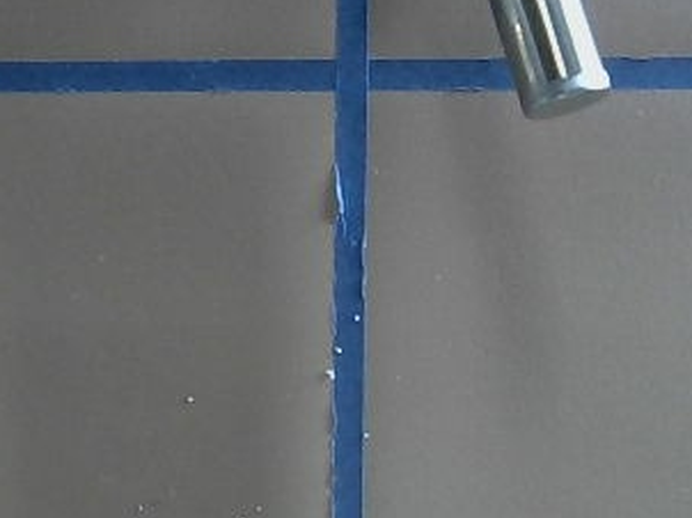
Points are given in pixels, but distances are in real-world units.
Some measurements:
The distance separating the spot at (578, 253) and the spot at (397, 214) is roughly 6 centimetres.
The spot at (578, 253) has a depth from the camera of 34 centimetres.
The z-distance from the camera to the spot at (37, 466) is 35 centimetres.
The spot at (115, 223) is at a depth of 34 centimetres.
